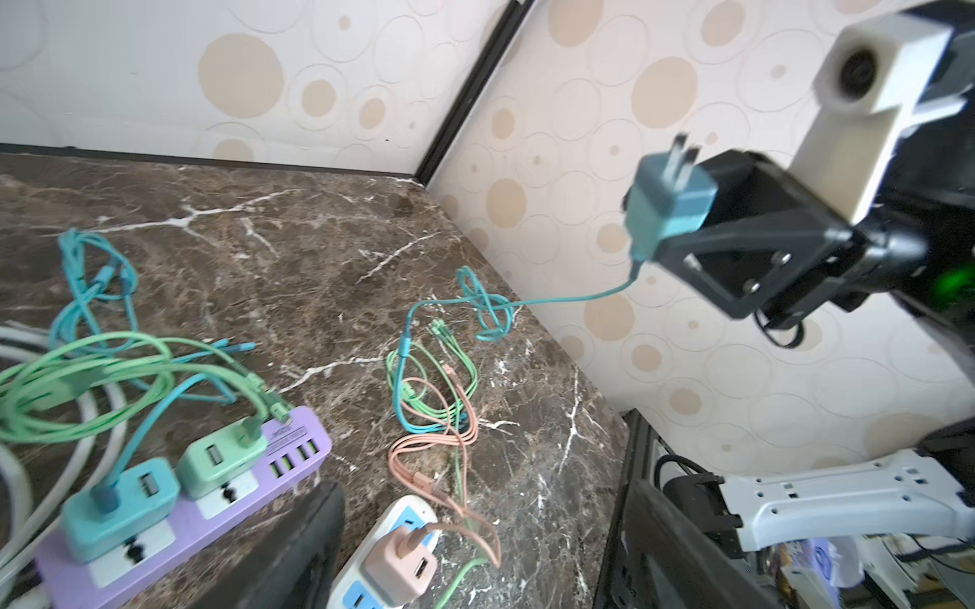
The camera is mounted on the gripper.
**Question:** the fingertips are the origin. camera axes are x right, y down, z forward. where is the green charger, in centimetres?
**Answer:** -16.2, 3.7, 12.2

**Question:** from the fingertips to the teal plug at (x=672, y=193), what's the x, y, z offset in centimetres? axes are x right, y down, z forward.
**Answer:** 9.5, -10.3, 7.6

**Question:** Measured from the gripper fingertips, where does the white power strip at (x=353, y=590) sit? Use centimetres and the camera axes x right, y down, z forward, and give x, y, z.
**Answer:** -9.4, 14.7, 15.8

